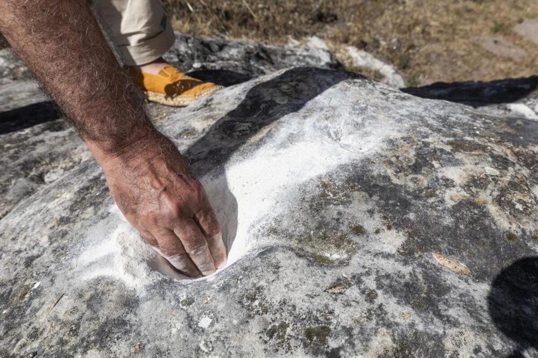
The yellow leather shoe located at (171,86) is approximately 0.1 m in width.
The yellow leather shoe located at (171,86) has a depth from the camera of 1.7 m.
